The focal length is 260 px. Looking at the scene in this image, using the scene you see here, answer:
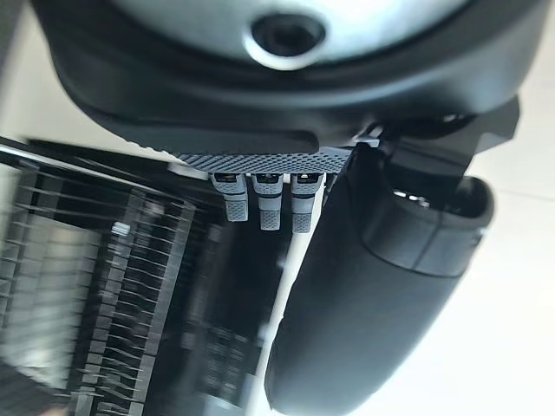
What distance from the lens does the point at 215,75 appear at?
4.8 cm

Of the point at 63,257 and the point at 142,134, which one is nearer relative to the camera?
the point at 142,134

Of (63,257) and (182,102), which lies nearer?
(182,102)

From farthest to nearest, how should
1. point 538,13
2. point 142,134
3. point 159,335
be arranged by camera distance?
point 159,335, point 142,134, point 538,13

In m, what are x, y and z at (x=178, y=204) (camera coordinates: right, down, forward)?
(-0.193, -0.026, 0.453)

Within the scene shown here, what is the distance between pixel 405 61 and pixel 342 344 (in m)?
0.072

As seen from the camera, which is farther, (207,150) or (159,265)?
(159,265)

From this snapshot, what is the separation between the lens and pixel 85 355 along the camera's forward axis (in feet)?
1.524

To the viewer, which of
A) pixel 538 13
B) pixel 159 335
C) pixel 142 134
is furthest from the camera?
pixel 159 335

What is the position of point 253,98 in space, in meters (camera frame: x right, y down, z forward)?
(-0.007, -0.024, 0.051)

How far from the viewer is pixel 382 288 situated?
2.55 inches

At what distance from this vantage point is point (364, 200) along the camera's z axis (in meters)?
0.060

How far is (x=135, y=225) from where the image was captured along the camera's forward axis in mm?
465

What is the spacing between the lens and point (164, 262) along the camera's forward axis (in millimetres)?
461

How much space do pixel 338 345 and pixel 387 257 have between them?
0.034 meters

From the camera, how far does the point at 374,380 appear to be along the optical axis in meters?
0.084

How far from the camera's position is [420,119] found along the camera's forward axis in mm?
54

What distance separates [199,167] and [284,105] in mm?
71

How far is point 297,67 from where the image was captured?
0.047 m

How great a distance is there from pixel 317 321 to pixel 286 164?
61 mm

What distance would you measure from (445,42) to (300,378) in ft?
0.325

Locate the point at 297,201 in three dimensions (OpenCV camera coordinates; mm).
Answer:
(5, -12, 176)
